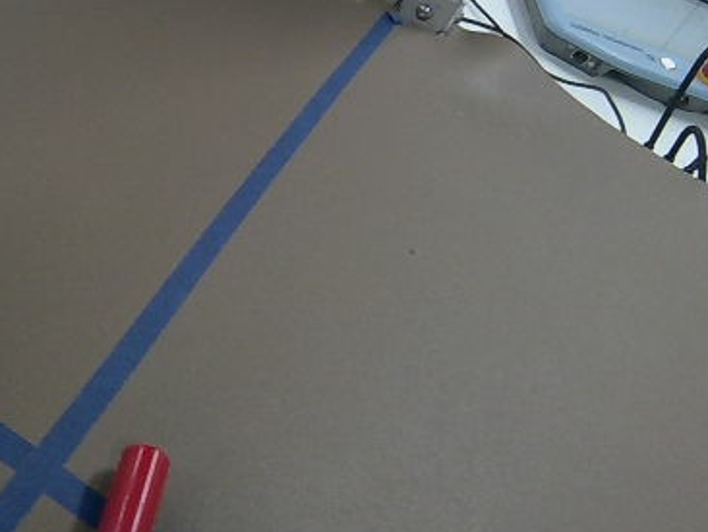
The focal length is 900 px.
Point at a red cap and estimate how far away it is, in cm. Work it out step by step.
Pixel: (136, 500)
Edges: (113, 488), (160, 502)
Size in the image = √((160 − 113)² + (502 − 488)²) = 49 px
True size ≈ 1.4 cm
Distance = focal length × true size / size in the image = 900 × 1.4 / 49 = 25.7 cm
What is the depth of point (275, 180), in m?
0.400
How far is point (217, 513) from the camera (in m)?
0.280
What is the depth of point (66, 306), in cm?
31.1
